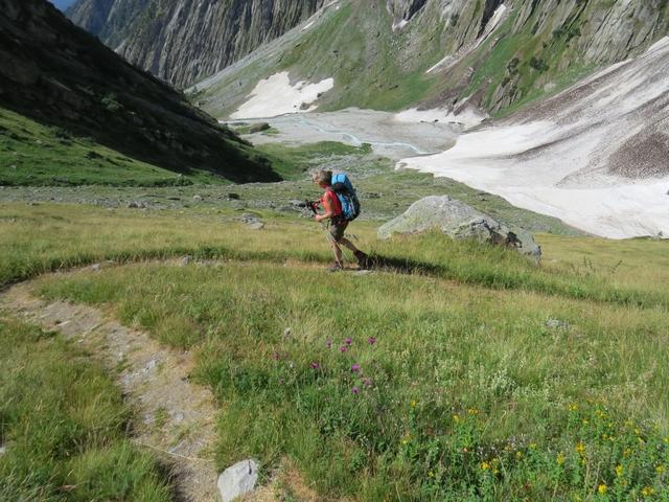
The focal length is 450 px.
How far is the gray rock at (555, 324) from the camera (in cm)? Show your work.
Edge pixels: (545, 322), (568, 326)
True size ≈ 39.7 cm
Apparent size = sqrt((568 - 545)^2 + (326 - 322)^2) = 23 px
Depth = focal length * true size / apparent size = 450 * 39.7 / 23 = 776.7 cm
